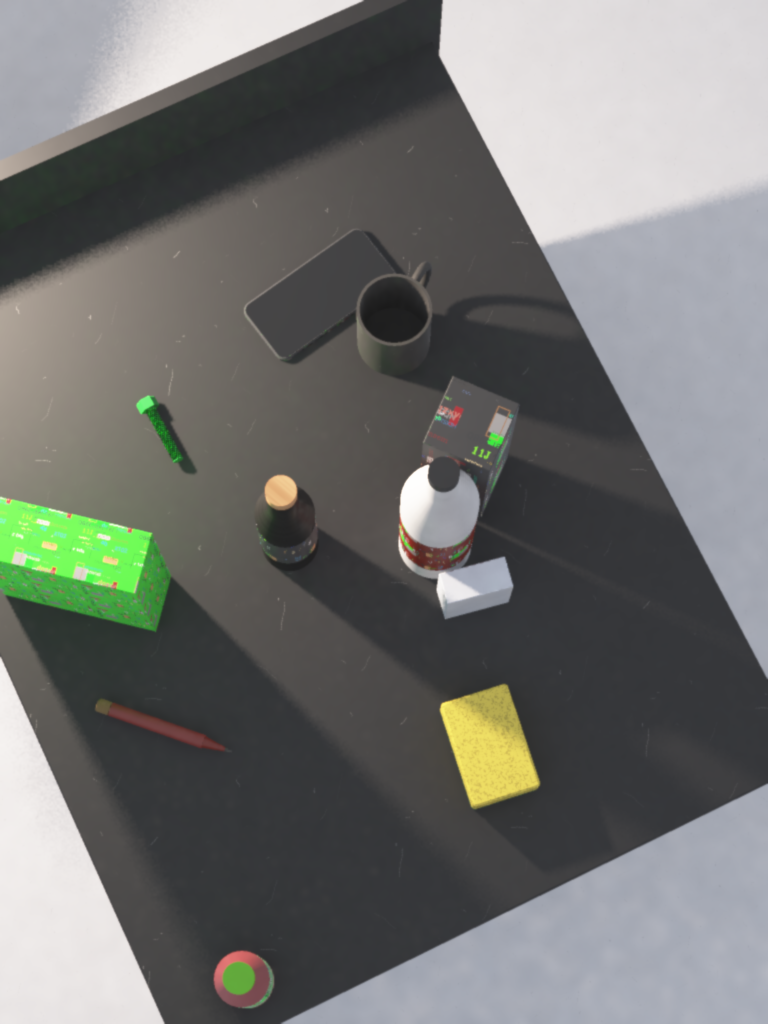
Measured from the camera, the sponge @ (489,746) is 2.21m away.
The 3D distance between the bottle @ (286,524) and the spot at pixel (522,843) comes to 0.41m.
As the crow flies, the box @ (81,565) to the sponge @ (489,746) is 0.45m.
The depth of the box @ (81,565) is 2.08m.
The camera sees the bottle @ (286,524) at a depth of 2.13m.
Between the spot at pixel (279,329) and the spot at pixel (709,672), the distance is 0.58m.
